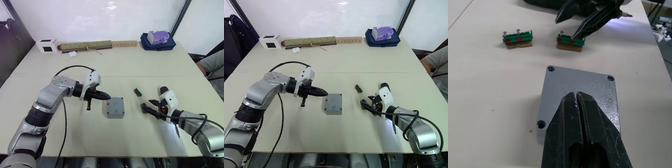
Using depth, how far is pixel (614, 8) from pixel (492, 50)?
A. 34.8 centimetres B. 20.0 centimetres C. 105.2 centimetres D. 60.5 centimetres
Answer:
B.
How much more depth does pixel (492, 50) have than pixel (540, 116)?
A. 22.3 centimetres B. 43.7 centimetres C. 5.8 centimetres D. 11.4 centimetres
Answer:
D.
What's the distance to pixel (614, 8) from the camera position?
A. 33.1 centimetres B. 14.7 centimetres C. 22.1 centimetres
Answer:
C.
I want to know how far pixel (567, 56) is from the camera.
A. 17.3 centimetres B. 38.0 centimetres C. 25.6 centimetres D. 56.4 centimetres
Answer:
C.
